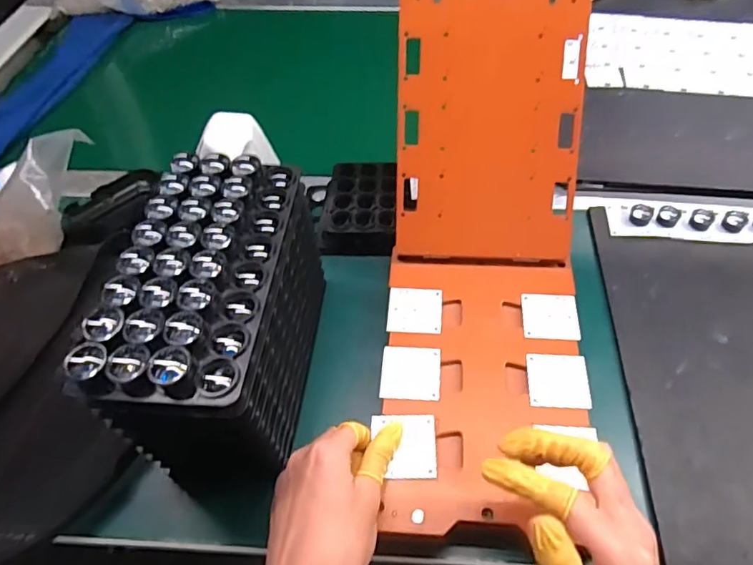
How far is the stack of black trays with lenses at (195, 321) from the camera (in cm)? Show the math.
Edge pixels: (188, 153), (188, 489)
Real size ≈ 25.6 cm
Apparent size = 489 - 153 = 336 px
Focal length ≈ 520 px
Depth = focal length * real size / apparent size = 520 * 25.6 / 336 = 39.6 cm
